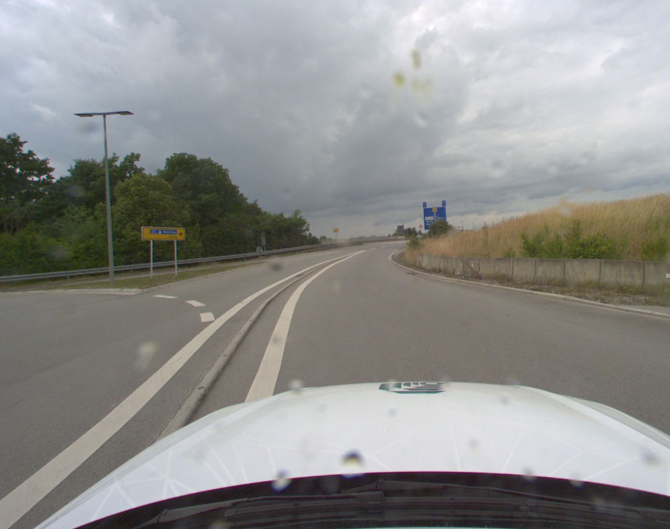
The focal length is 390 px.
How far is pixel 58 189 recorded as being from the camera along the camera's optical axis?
45769 millimetres

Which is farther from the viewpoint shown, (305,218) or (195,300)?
(305,218)

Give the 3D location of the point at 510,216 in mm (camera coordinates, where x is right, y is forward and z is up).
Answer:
(10924, 22692, 2919)

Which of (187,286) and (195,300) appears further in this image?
(187,286)

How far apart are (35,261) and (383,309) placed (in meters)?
28.9

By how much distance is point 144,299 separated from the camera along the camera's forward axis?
14097mm

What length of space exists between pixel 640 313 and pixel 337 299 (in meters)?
6.99

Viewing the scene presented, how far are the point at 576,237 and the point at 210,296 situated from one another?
493 inches

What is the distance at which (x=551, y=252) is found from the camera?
37.1 ft

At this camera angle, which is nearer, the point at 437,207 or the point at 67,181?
the point at 67,181

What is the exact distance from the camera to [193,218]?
4783 cm

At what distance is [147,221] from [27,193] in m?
18.7

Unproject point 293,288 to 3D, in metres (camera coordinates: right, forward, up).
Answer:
(-1.32, 14.35, -0.80)

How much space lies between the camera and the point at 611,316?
6.14 m

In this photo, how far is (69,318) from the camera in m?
10.5

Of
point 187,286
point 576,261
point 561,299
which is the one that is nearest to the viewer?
point 561,299

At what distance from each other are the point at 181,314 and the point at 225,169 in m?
48.4

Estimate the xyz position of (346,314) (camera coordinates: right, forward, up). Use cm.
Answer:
(31, 829, -100)

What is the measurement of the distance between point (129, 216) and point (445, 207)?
41.1 metres

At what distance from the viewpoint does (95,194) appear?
45.6 m

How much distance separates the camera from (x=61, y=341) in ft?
25.7

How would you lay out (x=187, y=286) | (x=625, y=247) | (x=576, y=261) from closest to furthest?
(x=576, y=261) < (x=625, y=247) < (x=187, y=286)

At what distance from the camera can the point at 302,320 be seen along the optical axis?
798cm
